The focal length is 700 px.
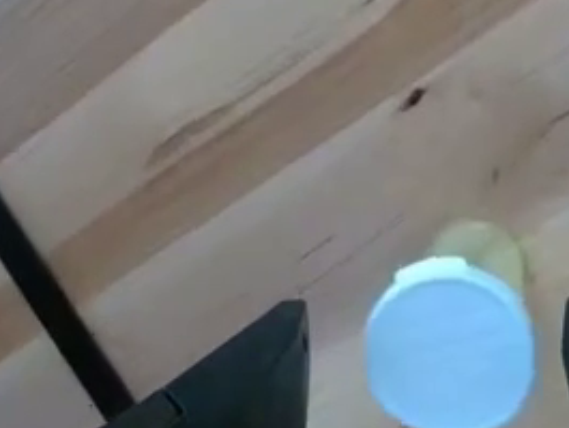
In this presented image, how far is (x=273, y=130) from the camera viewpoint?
0.176 metres

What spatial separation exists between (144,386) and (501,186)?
11.1 cm

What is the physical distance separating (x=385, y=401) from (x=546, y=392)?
2.95 inches

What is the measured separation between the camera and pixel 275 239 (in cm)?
18.0

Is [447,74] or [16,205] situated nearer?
[447,74]

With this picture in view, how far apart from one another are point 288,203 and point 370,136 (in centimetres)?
2.7

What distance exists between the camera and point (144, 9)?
0.182 m

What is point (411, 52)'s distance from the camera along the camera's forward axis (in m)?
0.163

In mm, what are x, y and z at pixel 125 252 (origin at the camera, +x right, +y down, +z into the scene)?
(-42, 10, 194)

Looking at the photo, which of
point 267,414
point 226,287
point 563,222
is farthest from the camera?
point 226,287

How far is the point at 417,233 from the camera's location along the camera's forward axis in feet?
0.554

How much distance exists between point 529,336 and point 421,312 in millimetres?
17

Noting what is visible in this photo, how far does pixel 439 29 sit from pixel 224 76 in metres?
0.055

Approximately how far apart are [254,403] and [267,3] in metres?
0.121

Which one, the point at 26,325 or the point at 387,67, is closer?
the point at 387,67

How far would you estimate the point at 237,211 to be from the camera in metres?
0.183

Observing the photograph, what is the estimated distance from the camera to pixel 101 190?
0.194m

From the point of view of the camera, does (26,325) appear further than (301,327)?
Yes

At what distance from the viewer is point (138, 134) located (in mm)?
188

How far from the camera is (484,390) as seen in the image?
10.4 centimetres

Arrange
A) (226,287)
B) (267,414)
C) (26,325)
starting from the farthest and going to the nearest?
(26,325), (226,287), (267,414)

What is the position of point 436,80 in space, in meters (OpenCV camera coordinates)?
(0.036, -0.032, 0.162)

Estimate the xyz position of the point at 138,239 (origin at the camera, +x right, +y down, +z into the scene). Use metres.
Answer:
(-0.038, 0.007, 0.193)
